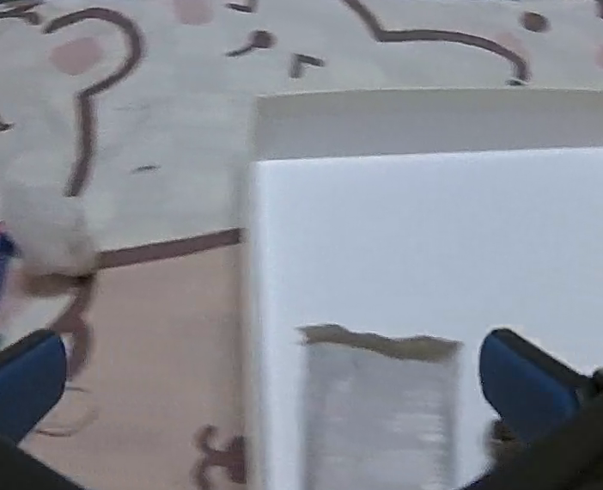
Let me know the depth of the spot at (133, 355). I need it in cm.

The z-distance from the camera to the spot at (133, 355) is 32.7 cm.

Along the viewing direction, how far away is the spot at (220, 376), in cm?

From the lens, the spot at (220, 376) is about 32.5 cm away.

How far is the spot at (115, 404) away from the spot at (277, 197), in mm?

The vector from the spot at (115, 404) to the spot at (277, 197) has a length of 164 mm.

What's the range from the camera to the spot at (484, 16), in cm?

Looking through the camera, the spot at (484, 16) is about 52.9 cm away.

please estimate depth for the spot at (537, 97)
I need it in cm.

The camera sees the spot at (537, 97) at a depth of 40.2 cm.

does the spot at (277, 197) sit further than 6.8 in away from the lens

yes

